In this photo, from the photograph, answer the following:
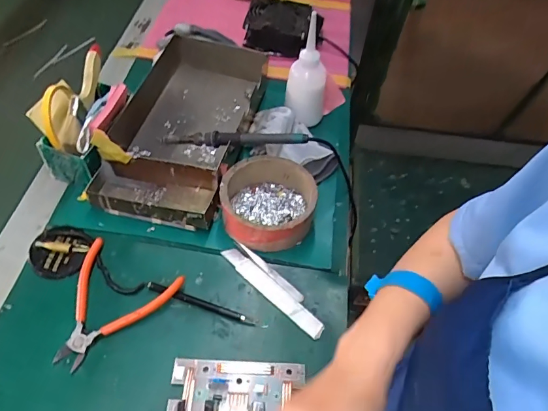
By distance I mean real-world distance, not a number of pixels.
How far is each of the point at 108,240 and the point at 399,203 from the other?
988mm

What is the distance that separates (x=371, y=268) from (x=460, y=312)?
0.907 meters

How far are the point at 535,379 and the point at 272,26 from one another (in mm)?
699

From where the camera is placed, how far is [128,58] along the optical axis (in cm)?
77.6

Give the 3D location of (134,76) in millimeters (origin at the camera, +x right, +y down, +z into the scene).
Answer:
(-250, -232, 760)

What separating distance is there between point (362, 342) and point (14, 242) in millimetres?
440

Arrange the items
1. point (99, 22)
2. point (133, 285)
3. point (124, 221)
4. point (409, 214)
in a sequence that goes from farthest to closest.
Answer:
point (409, 214) > point (99, 22) > point (124, 221) > point (133, 285)

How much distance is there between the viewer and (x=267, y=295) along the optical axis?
50.1cm

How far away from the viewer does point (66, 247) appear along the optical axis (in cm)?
50.8

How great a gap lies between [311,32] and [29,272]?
1.539ft

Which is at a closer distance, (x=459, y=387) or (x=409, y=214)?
(x=459, y=387)

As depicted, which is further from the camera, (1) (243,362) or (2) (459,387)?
(1) (243,362)

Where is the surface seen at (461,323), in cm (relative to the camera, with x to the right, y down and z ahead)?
(11.4, 7.2, 25.1)

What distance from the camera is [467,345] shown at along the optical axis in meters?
0.224

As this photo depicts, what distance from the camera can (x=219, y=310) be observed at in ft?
1.597

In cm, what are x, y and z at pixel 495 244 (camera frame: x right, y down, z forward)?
(17.2, 3.1, 32.2)

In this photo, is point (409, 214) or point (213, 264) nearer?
point (213, 264)

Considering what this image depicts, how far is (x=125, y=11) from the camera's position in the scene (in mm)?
821

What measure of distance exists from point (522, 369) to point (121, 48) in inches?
30.78

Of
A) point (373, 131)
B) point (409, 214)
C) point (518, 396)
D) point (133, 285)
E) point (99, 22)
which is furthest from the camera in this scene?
point (373, 131)

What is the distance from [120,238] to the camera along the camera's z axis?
1.740ft

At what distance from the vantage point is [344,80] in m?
0.783

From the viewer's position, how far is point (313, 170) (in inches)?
24.03
